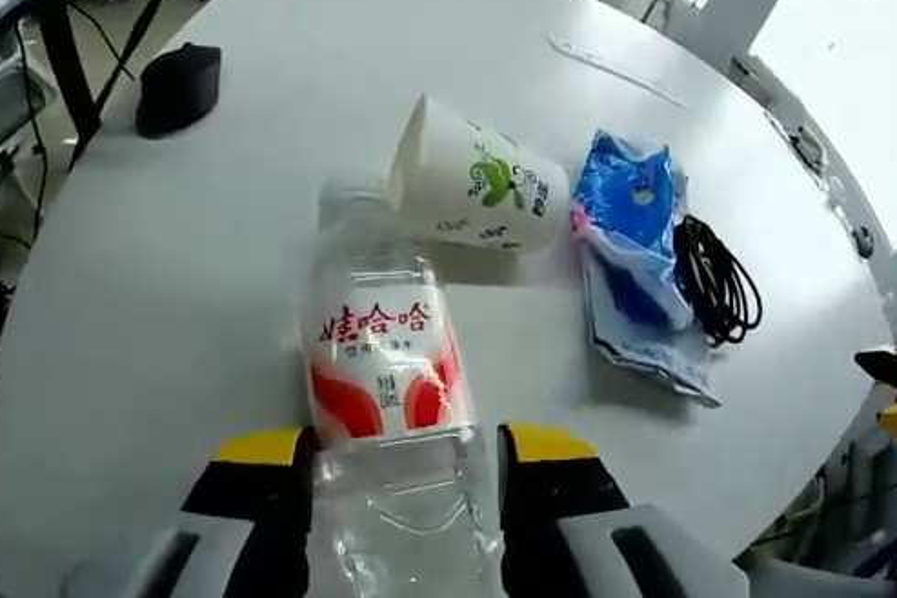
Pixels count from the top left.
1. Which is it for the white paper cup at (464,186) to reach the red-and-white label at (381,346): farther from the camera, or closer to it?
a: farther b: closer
b: closer
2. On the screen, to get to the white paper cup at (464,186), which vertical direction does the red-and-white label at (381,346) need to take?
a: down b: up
b: up
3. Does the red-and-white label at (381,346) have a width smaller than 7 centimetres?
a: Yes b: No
a: Yes
